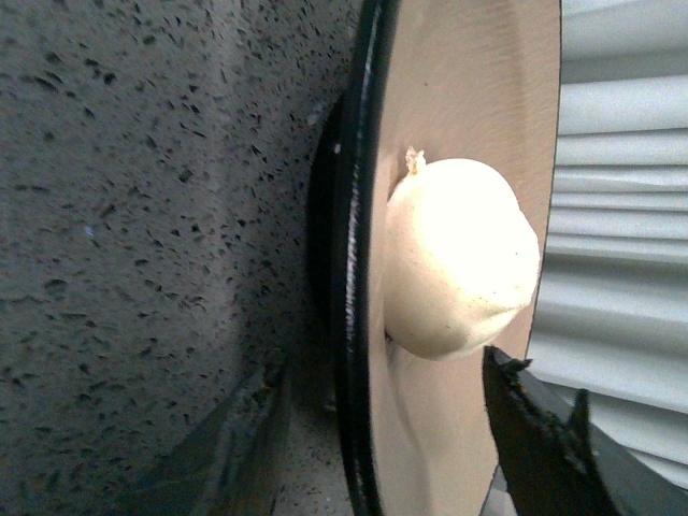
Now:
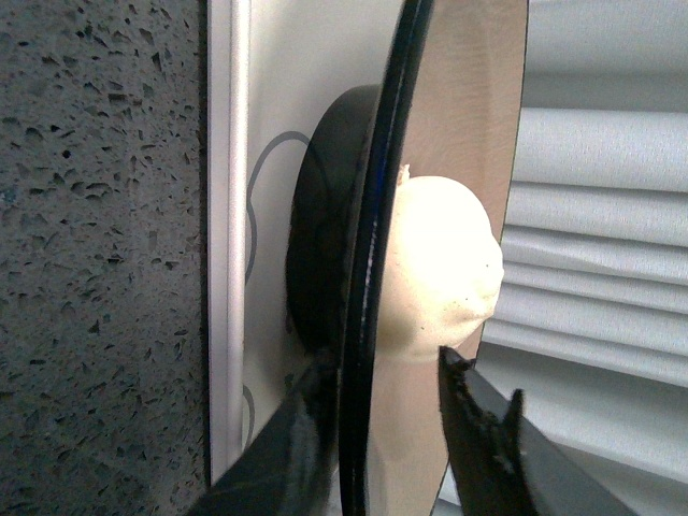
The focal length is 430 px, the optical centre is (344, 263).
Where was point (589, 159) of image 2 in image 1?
[639, 114]
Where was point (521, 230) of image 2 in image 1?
[594, 169]
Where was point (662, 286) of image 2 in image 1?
out of view
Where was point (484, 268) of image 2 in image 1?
moved
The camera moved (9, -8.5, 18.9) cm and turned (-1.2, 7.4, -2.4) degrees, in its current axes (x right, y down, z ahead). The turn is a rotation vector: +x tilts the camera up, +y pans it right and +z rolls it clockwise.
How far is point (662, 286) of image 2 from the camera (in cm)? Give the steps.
In image 1: out of view, so can't triangulate
Estimated depth ~ 30.7 cm
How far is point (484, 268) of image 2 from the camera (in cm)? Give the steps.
In image 1: it moved, so can't triangulate
Estimated depth ~ 12.0 cm
